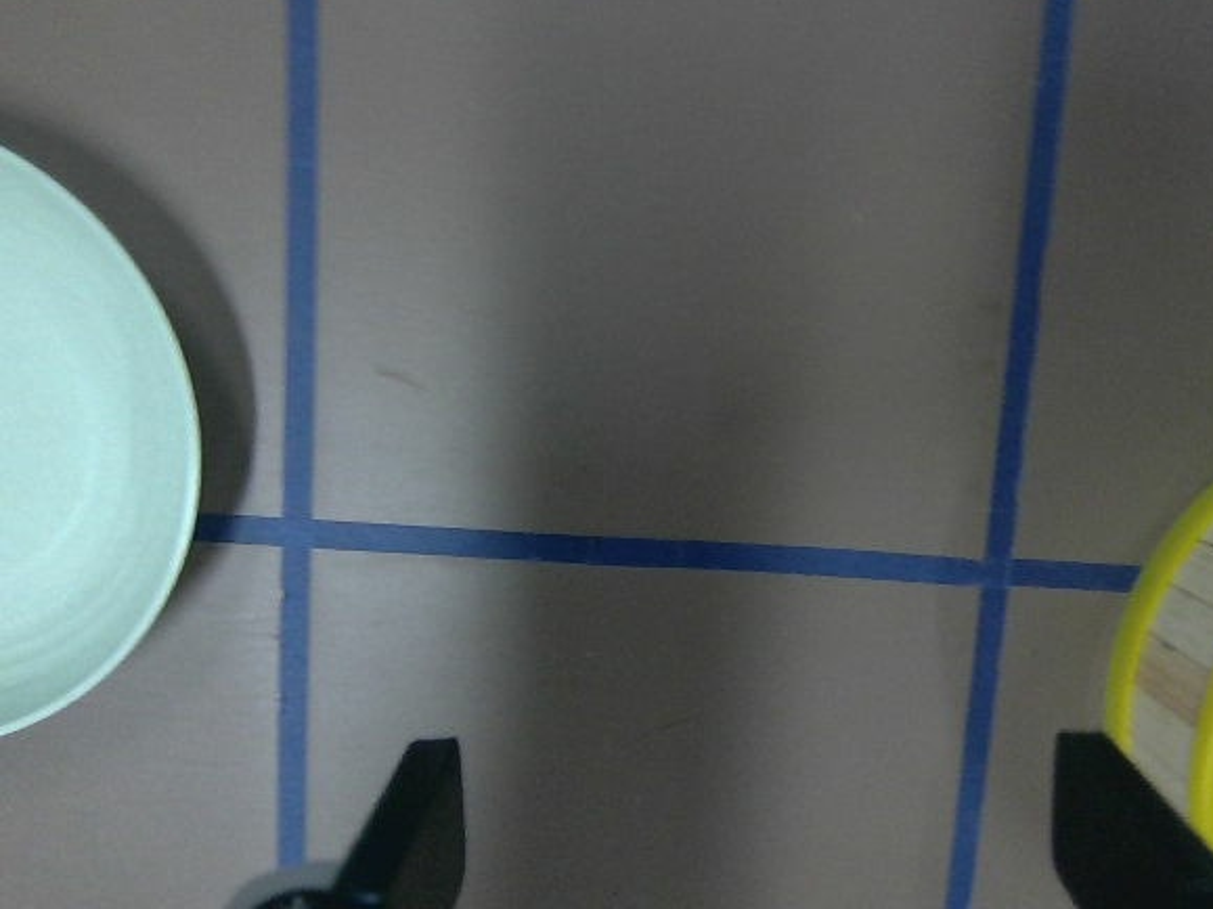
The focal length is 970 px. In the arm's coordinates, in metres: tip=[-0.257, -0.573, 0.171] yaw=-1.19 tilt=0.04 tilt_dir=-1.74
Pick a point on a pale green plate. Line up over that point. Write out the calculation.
Pale green plate: at (99, 432)
Where the gripper would land: (696, 512)
Offset right in the image ≈ -0.197 m
Offset up in the image ≈ 0.033 m
Image right, in the arm's axes = (cos(yaw), sin(yaw)) = (cos(-1.19), sin(-1.19)) = (0.372, -0.928)
Image up, in the arm's axes = (-sin(yaw), cos(yaw)) = (0.928, 0.372)
Move = offset right × image right + offset up × image up = -0.197 × (0.372, -0.928) + 0.033 × (0.928, 0.372) = (-0.043, 0.195) m
Target = tip + move = (-0.257, -0.573) + (-0.043, 0.195) = (-0.300, -0.378) m
Length of the move = √((-0.043)² + 0.195²) = 0.200 m
Lined up before moving (within 0.02 m)? 0.200 ≥ 0.02, so no
